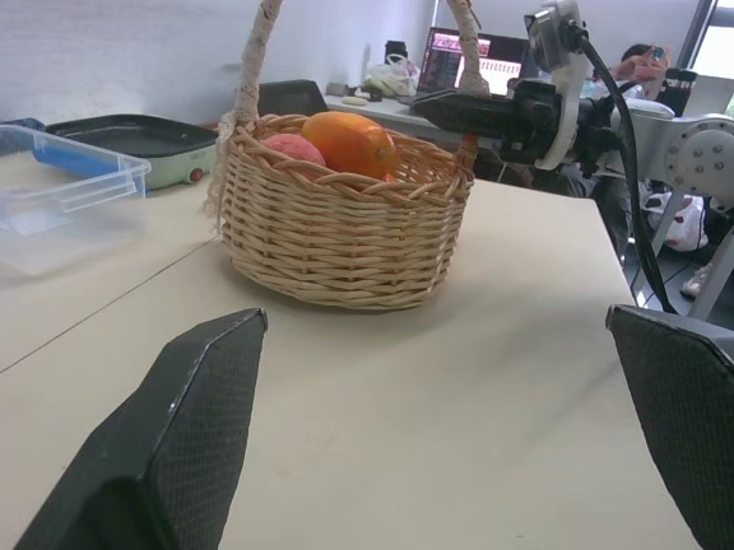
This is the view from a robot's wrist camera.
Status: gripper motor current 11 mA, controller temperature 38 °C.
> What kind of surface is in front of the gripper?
A pale cream tabletop
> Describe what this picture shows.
A wicker basket holding fruit-like items sits on a pale table between two dark gripper fingers, with a plastic container, a shallow pan and another robot arm nearby.
> Depth reading at point (195, 358)?
Around 72 millimetres.
> What's the camera's distance to the basket located at (343, 228)?
Around 334 millimetres.
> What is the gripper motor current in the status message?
The gripper motor current is 11 mA.
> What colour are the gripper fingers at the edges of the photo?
Dark grey or black
